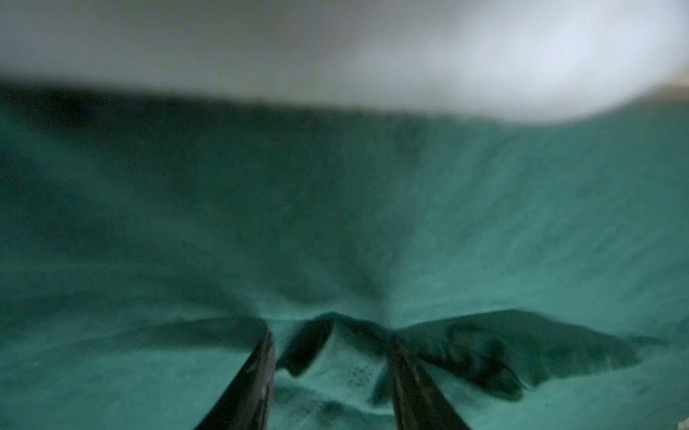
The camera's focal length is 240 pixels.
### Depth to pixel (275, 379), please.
10.8 centimetres

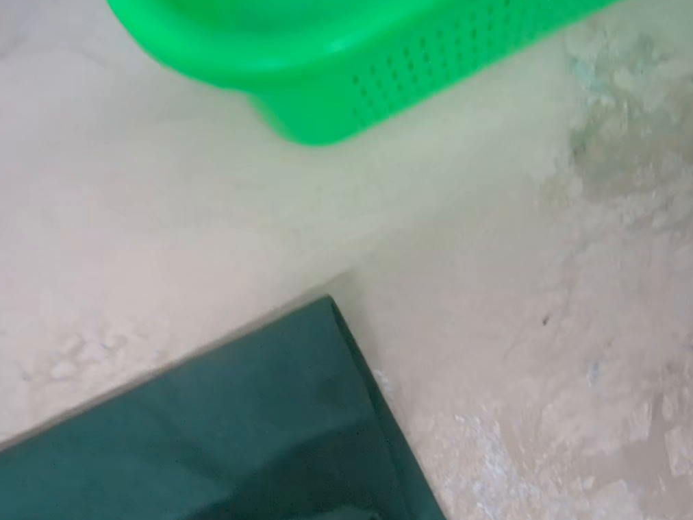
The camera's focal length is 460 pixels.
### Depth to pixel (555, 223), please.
21.7 centimetres

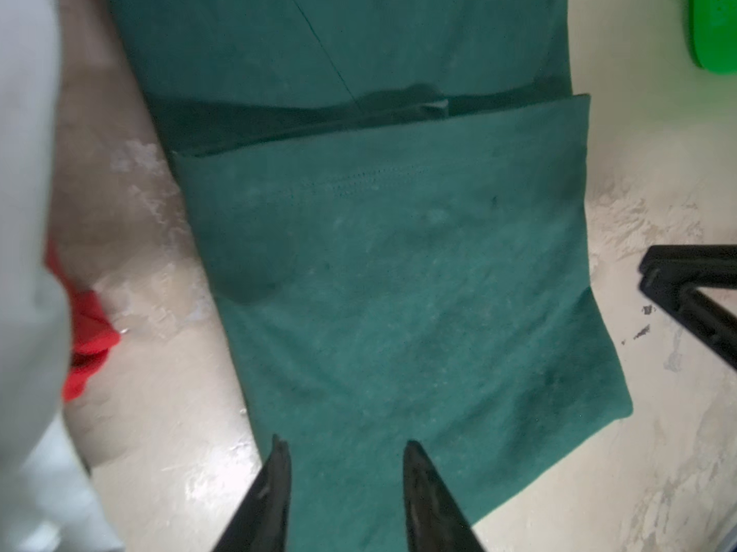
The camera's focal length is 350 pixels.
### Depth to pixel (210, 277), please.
13.5 centimetres

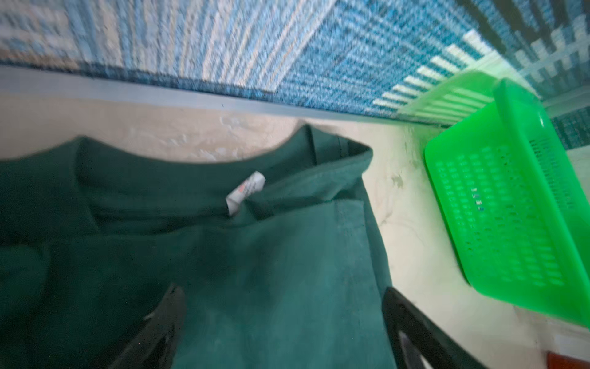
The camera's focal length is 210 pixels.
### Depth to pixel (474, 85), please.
25.7 centimetres

